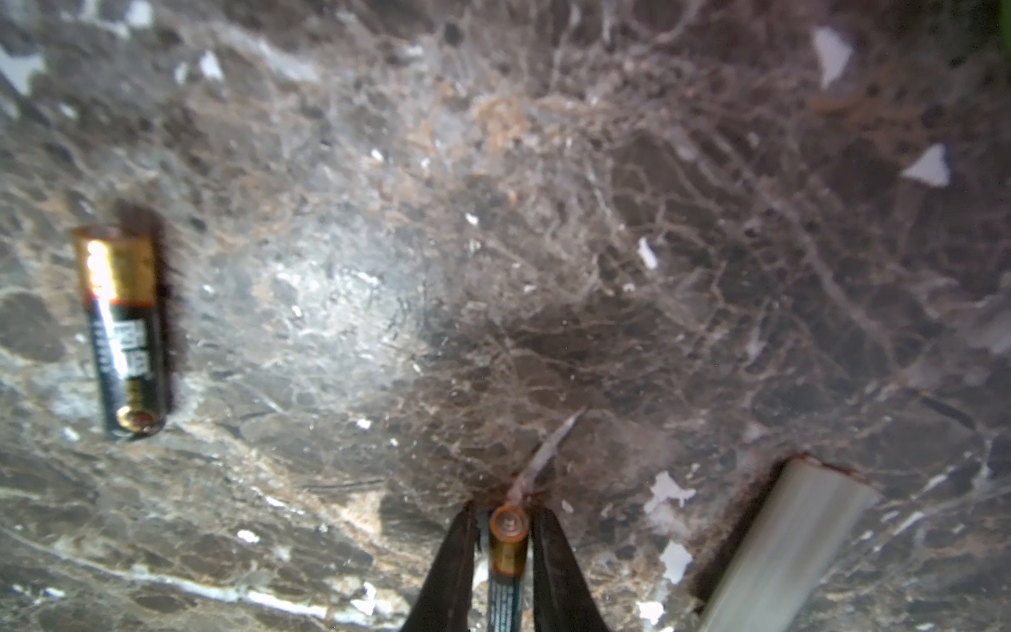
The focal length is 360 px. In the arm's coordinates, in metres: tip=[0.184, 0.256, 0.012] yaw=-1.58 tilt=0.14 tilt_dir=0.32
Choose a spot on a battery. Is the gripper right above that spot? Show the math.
Battery: pixel (121, 333)
Spot straight below the gripper: (497, 530)
Error right in the picture ≈ -0.073 m
Error up in the picture ≈ 0.055 m
Picture right, in the arm's axes = (cos(yaw), sin(yaw)) = (cos(-1.58), sin(-1.58)) = (-0.009, -1.000)
Picture up, in the arm's axes = (-sin(yaw), cos(yaw)) = (1.000, -0.009)
Move = error right * picture right + error up * picture up = -0.073 * (-0.009, -1.000) + 0.055 * (1.000, -0.009) = (0.056, 0.073) m
Goal = tip + move = (0.184, 0.256) + (0.056, 0.073) = (0.240, 0.329) m
Length of the move = sqrt(0.056^2 + 0.073^2) = 0.092 m
Lined up (within 0.02 m)? 0.092 >= 0.02, so no
